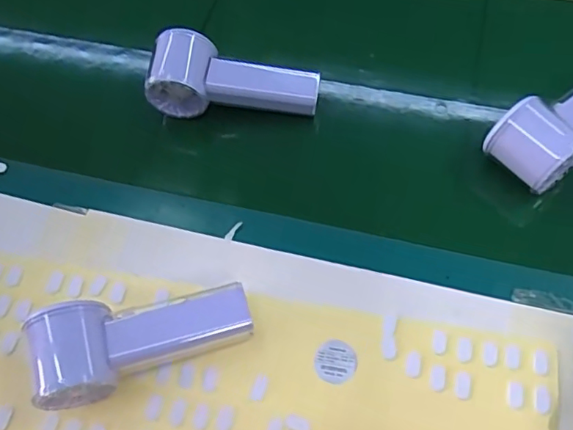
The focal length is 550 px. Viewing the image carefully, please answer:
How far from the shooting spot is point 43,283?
0.433 meters

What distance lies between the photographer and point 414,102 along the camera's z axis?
0.509 metres

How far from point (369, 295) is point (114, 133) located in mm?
296

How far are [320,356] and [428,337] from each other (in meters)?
0.078

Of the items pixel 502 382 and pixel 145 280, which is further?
pixel 145 280

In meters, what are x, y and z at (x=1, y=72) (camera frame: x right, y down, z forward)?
(-0.305, -0.153, 0.594)

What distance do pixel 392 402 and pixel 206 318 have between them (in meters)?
0.141

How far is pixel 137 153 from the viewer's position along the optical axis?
1.730 ft

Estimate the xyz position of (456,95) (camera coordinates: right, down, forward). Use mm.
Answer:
(155, -109, 505)

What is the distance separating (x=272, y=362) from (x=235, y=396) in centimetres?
3.4

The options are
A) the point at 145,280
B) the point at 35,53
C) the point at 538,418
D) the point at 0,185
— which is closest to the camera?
the point at 538,418

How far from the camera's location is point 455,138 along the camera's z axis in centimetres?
47.6

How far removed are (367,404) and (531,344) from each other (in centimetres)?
12.3

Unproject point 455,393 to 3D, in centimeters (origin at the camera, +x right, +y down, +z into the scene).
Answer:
(11.6, 12.2, 37.8)

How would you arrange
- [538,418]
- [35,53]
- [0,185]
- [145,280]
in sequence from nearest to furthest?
[538,418], [145,280], [0,185], [35,53]

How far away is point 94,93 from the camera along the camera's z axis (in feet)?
1.816

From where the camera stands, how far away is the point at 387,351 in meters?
0.393

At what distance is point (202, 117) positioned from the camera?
526 mm

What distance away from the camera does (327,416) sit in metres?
0.379

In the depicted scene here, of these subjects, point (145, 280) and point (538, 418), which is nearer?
point (538, 418)

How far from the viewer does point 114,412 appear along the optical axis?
388 mm

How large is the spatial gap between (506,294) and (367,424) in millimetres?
140
